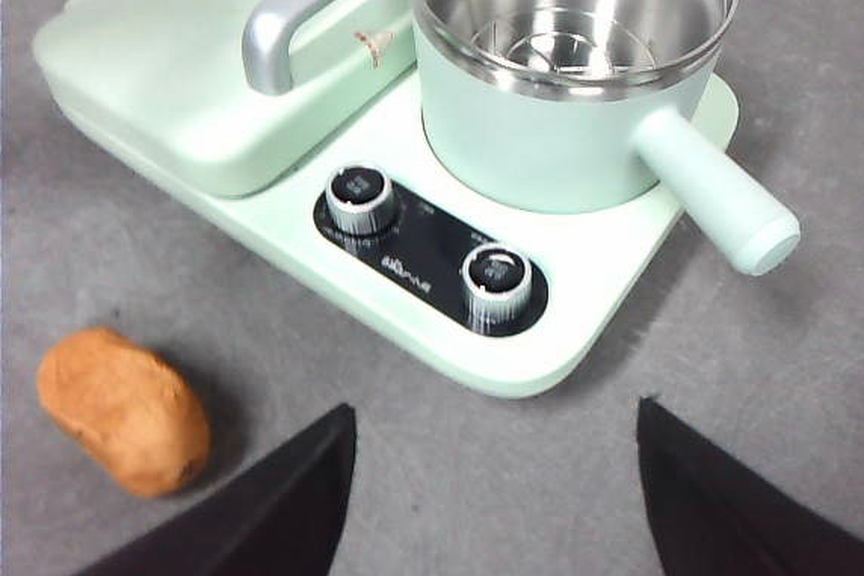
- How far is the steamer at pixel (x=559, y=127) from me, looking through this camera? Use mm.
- Maybe 308mm.
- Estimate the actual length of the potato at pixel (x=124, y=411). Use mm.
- That's around 91mm.
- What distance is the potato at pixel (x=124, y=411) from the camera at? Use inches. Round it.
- 12in from the camera.
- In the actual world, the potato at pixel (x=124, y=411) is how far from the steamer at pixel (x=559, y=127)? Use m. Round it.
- It comes to 0.23m.
